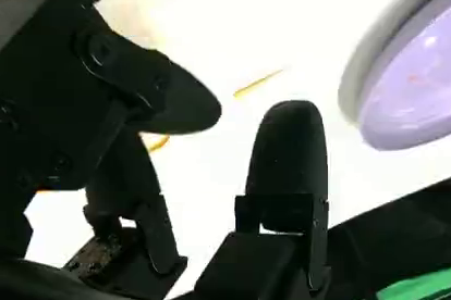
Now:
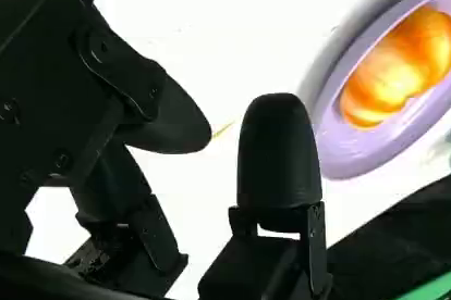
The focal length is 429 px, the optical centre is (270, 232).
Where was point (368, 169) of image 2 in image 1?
[417, 143]
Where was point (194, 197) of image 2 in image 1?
[230, 143]
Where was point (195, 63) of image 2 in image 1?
[252, 0]
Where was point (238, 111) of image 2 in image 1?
[290, 60]
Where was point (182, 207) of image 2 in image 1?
[216, 151]
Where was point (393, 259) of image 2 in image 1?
[423, 236]
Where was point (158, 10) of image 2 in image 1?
out of view
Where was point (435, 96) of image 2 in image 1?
out of view
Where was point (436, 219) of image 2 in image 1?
out of view
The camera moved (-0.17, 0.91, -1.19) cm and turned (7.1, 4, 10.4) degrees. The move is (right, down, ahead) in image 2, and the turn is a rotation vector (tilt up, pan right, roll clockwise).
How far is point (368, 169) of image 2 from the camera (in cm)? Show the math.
In image 1: (417, 143)
Lens distortion: small
Without the rotation = (417, 143) rotated by (-7.1, -4, -10.4) degrees = (369, 177)
Parallax in y = 177 - 169 = 8 px, too small to triangulate
Estimated depth ≈ 43.6 cm
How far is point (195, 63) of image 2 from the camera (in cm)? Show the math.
In image 1: (252, 0)
Lens distortion: small
Without the rotation = (252, 0) rotated by (-7.1, -4, -10.4) degrees = (189, 72)
Parallax in y = 72 - 63 = 9 px, too small to triangulate
Estimated depth ≈ 25.0 cm
